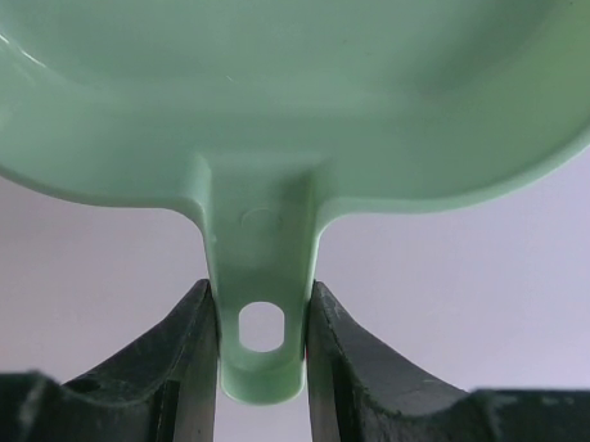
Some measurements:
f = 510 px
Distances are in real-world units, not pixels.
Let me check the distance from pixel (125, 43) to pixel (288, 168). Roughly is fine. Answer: Taking depth into account, pixel (125, 43) and pixel (288, 168) are 54 mm apart.
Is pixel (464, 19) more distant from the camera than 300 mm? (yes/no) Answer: no
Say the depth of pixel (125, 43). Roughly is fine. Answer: Pixel (125, 43) appears at a camera distance of 125 mm.
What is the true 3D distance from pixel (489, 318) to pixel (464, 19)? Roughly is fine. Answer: The distance from pixel (489, 318) to pixel (464, 19) is 287 mm.
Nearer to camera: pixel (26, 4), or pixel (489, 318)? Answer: In this photo, of pixel (26, 4) and pixel (489, 318), the one closer to the camera is pixel (26, 4).
